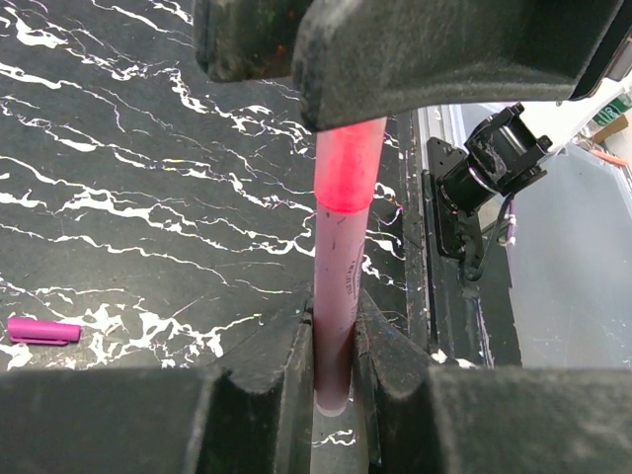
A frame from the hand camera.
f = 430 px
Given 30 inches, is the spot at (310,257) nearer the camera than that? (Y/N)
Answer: Y
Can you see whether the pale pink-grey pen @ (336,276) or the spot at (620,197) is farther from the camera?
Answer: the spot at (620,197)
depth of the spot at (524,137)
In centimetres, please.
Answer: approx. 44.2 centimetres
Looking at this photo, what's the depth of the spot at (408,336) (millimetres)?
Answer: approx. 429 millimetres
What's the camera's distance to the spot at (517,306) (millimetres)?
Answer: approx. 521 millimetres
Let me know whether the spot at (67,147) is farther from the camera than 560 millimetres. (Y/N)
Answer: N
